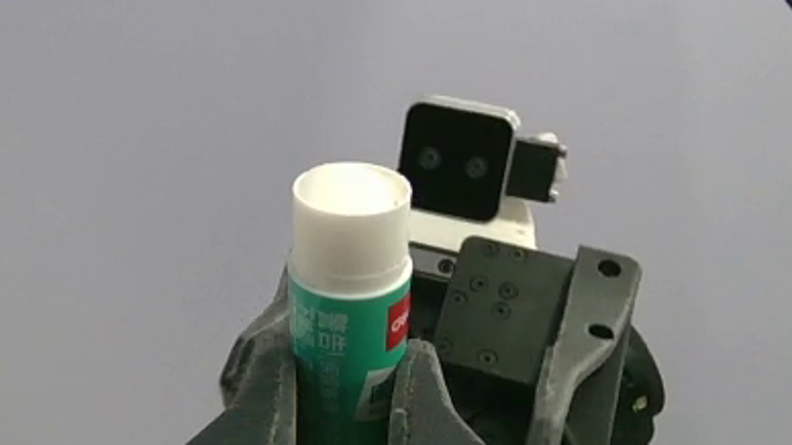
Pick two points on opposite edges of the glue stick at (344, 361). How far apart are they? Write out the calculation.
Physical size ≈ 1.7 cm
Edges: (297, 361), (399, 361)
Size in the image = 399 − 297 = 102 px
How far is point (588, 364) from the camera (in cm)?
21.6
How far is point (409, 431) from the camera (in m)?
0.10
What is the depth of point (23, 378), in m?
0.73
